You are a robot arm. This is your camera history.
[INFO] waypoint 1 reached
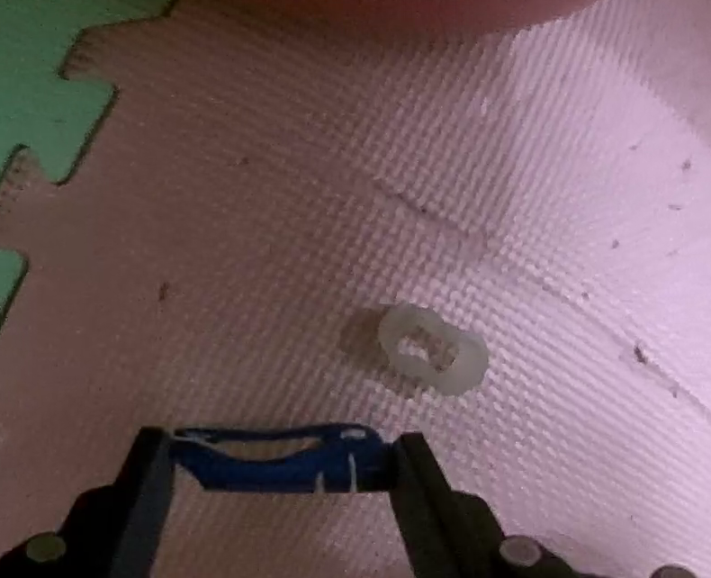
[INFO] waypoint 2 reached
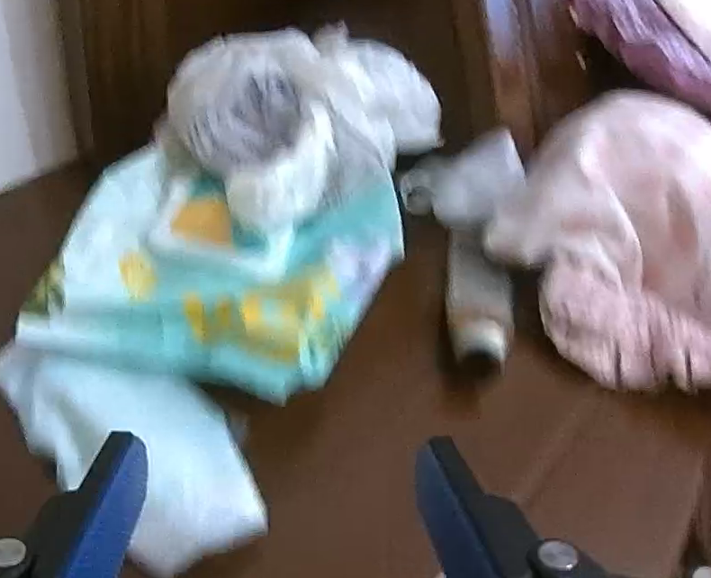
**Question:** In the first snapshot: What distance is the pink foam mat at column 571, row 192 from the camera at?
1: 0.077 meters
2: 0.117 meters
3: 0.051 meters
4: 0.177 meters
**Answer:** 4

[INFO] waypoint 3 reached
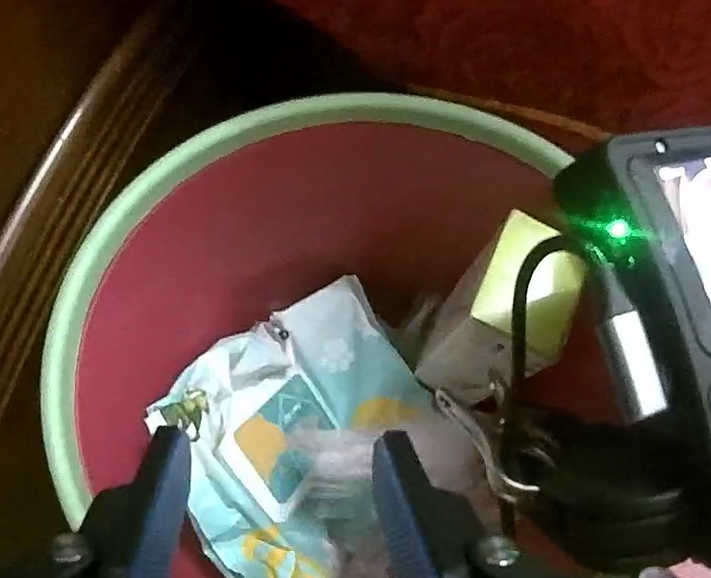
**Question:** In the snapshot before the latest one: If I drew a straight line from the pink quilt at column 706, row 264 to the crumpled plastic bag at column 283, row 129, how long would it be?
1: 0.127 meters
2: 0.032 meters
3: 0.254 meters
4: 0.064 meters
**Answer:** 3

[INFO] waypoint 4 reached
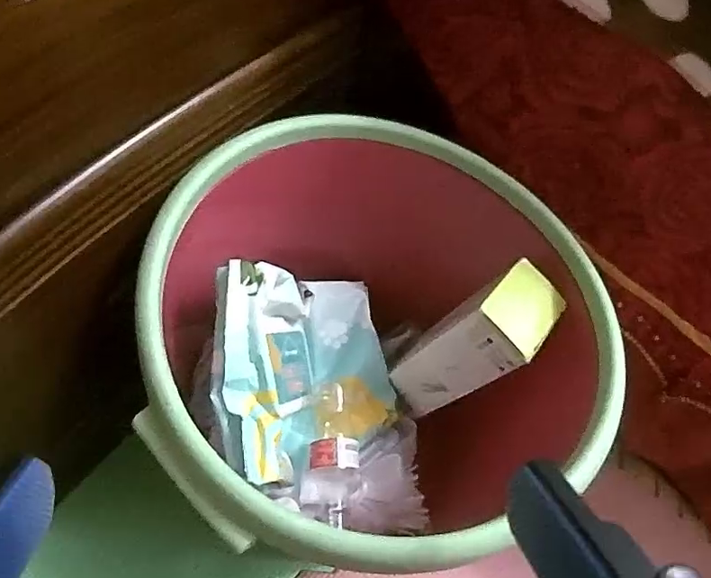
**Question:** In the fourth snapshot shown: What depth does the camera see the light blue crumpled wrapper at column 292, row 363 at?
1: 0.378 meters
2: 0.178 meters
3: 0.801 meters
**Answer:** 1

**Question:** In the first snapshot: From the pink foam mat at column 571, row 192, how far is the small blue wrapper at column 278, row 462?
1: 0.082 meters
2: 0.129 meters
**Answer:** 2

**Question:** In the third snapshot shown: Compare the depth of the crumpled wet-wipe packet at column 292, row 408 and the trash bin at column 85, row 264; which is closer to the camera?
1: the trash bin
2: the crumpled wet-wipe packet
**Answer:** 1

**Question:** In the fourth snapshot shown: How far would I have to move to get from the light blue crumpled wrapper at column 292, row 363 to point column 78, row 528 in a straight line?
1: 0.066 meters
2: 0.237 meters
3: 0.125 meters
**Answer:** 2

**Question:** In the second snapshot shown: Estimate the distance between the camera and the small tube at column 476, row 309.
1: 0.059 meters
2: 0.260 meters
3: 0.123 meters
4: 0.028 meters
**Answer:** 2

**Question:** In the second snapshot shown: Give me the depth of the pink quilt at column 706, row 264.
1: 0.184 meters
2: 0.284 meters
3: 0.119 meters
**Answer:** 2

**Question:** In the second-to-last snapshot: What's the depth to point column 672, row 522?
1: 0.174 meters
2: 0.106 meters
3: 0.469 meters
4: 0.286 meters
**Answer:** 2

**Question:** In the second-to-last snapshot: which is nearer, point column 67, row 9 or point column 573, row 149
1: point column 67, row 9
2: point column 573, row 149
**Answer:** 1

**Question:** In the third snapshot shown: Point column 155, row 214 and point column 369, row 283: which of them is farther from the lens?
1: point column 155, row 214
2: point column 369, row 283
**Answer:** 2

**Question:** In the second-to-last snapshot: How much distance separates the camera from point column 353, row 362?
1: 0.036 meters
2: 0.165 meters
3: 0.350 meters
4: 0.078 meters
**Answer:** 3

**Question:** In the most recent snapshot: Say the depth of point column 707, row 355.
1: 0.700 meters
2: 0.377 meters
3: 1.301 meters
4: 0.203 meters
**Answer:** 2

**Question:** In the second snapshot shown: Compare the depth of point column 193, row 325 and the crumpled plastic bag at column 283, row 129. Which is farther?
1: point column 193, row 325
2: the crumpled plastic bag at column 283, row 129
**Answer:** 2

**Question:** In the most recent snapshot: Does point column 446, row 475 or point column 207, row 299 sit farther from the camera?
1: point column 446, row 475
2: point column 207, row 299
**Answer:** 1

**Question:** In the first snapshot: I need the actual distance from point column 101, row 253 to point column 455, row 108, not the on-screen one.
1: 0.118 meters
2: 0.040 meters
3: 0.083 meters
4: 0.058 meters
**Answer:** 1

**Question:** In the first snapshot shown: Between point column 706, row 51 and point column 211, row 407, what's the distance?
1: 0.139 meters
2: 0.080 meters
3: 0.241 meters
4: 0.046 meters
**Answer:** 3

